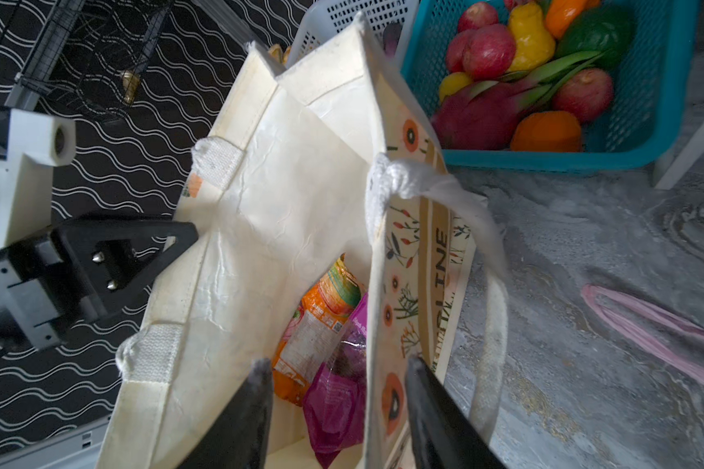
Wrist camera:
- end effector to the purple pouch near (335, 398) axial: 3.8 inches
